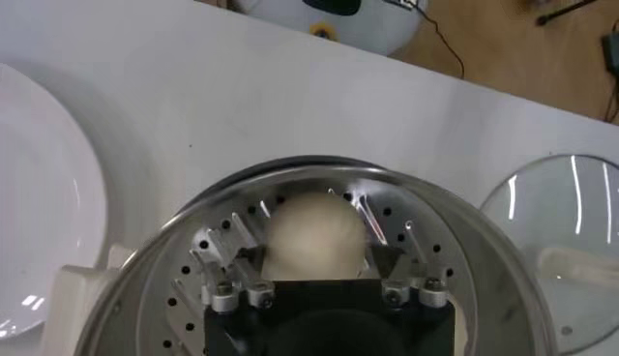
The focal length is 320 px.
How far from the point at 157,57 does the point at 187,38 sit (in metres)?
0.04

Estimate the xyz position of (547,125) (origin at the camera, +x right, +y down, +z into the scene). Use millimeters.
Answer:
(317, -78, 423)

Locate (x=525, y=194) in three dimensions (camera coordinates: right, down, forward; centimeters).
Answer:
(29.0, 1.5, 42.9)

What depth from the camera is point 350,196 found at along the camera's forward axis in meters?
0.25

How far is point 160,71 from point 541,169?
0.50 m

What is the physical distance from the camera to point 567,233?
442 millimetres

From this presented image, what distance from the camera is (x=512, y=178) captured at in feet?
1.39

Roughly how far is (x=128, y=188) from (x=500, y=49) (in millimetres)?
1285

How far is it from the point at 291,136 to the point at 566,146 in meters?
0.38

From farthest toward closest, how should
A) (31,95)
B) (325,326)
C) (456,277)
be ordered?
(31,95), (456,277), (325,326)

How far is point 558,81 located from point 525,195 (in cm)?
106.9

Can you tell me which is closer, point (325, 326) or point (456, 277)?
point (325, 326)

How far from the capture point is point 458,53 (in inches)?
44.54

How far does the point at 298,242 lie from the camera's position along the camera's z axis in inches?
9.29

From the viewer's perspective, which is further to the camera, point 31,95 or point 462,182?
point 462,182

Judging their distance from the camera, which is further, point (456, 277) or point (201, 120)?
point (201, 120)

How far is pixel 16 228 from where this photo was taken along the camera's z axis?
364 mm

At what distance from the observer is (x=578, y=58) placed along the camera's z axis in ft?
3.89

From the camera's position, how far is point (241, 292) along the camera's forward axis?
0.16 metres

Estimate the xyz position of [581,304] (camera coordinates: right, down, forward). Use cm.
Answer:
(38.8, 17.3, 45.3)

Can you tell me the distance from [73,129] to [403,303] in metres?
0.37

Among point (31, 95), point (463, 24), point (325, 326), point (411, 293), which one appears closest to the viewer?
point (325, 326)

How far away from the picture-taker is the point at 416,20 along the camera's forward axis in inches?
35.44
